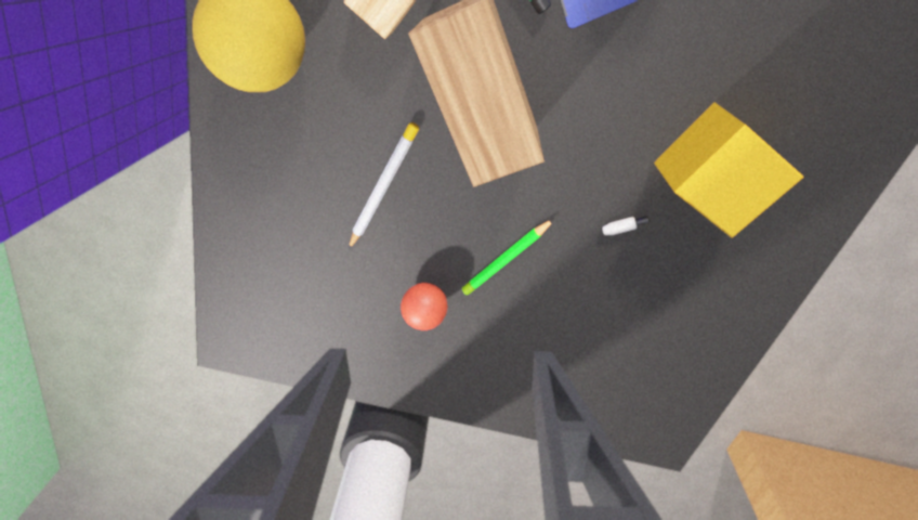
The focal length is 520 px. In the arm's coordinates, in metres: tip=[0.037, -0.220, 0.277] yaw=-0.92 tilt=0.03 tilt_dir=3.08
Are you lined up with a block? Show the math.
Block: pixel (479, 89)
Going straight down, the gripper lands at: (475, 114)
Offset right in the picture ~ 0.002 m
Offset up in the picture ~ 0.015 m
Picture right, in the arm's axes = (cos(yaw), sin(yaw)) = (cos(-0.92), sin(-0.92)) = (0.606, -0.796)
Picture up, in the arm's axes = (-sin(yaw), cos(yaw)) = (0.796, 0.606)
Move = offset right * picture right + offset up * picture up = 0.002 * (0.606, -0.796) + 0.015 * (0.796, 0.606) = (0.013, 0.007) m
Target = tip + move = (0.037, -0.220) + (0.013, 0.007) = (0.050, -0.213) m
Length of the move = sqrt(0.013**2 + 0.007**2) = 0.015 m
Lined up (within 0.02 m)? 0.015 < 0.02, so yes
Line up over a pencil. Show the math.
Pencil: pixel (384, 181)
Going straight down, the gripper lands at: (475, 114)
Offset right in the picture ~ -0.073 m
Offset up in the picture ~ -0.070 m
Picture right, in the arm's axes = (cos(yaw), sin(yaw)) = (cos(-0.92), sin(-0.92)) = (0.606, -0.796)
Picture up, in the arm's axes = (-sin(yaw), cos(yaw)) = (0.796, 0.606)
Move = offset right * picture right + offset up * picture up = -0.073 * (0.606, -0.796) + (-0.070) * (0.796, 0.606) = (-0.100, 0.016) m
Target = tip + move = (0.037, -0.220) + (-0.100, 0.016) = (-0.063, -0.204) m
Length of the move = sqrt((-0.100)**2 + 0.016**2) = 0.101 m
Lined up before moving (within 0.02 m)? 0.101 >= 0.02, so no
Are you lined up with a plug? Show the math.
Plug: pixel (625, 225)
Going straight down, the gripper lands at: (475, 114)
Offset right in the picture ~ 0.115 m
Offset up in the picture ~ -0.105 m
Picture right, in the arm's axes = (cos(yaw), sin(yaw)) = (cos(-0.92), sin(-0.92)) = (0.606, -0.796)
Picture up, in the arm's axes = (-sin(yaw), cos(yaw)) = (0.796, 0.606)
Move = offset right * picture right + offset up * picture up = 0.115 * (0.606, -0.796) + (-0.105) * (0.796, 0.606) = (-0.014, -0.155) m
Target = tip + move = (0.037, -0.220) + (-0.014, -0.155) = (0.023, -0.375) m
Length of the move = sqrt((-0.014)**2 + (-0.155)**2) = 0.156 m
Lined up (within 0.02 m)? 0.156 >= 0.02, so no
